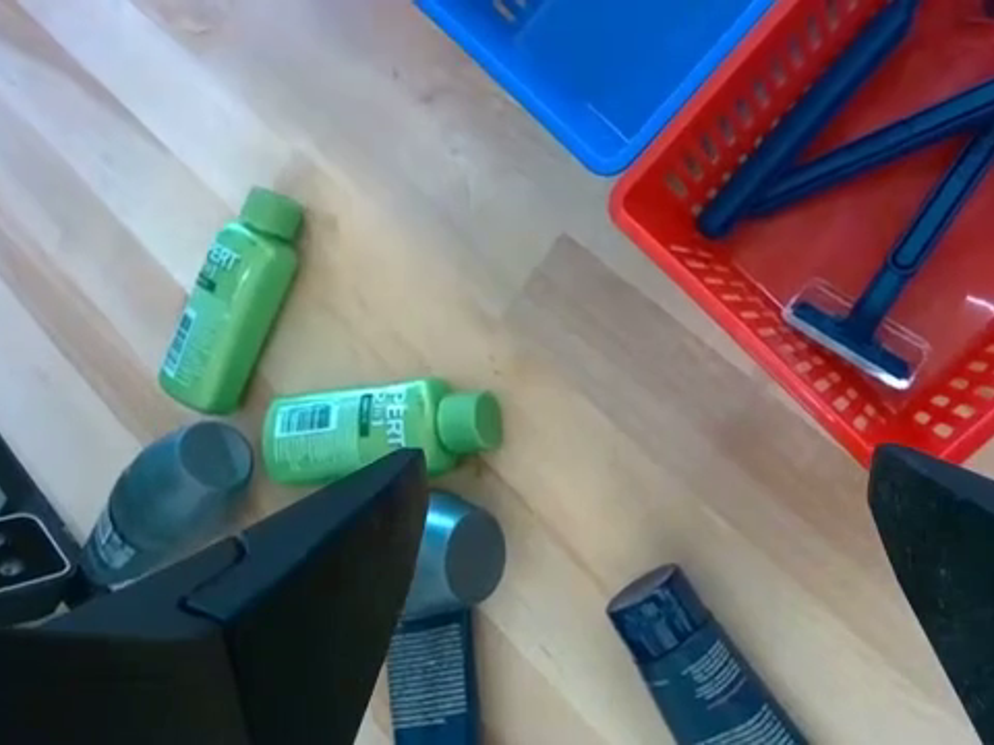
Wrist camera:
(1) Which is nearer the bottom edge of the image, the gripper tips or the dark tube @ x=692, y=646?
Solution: the dark tube @ x=692, y=646
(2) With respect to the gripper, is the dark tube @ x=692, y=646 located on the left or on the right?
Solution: right
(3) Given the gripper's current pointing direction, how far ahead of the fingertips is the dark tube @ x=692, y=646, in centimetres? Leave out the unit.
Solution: 6.9
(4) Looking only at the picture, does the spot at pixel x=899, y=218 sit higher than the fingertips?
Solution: yes
